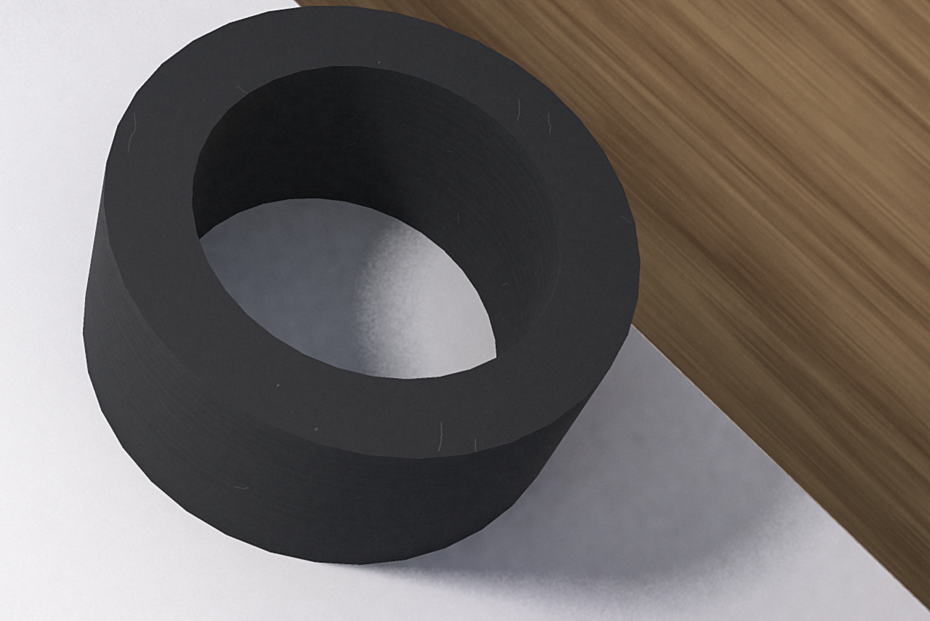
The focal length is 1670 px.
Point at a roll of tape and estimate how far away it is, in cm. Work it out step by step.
Pixel: (404, 158)
Edges: (204, 522), (480, 43)
Size in pixels = sqrt((480 - 204)^2 + (522 - 43)^2) = 553 px
Real size: about 11.9 cm
Depth = focal length * real size / size in pixels = 1670 * 11.9 / 553 = 35.9 cm
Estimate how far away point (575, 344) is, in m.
0.330
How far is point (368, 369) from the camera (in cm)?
37.2
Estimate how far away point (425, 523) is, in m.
0.335
